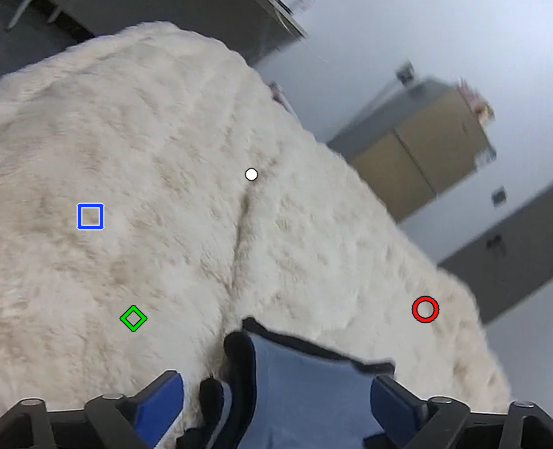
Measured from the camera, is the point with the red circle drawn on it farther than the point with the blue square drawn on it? yes
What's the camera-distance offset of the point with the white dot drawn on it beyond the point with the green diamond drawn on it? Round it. 28 centimeters
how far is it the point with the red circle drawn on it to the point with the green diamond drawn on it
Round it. 79 centimeters
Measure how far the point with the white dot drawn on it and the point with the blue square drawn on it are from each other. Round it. 28 centimeters
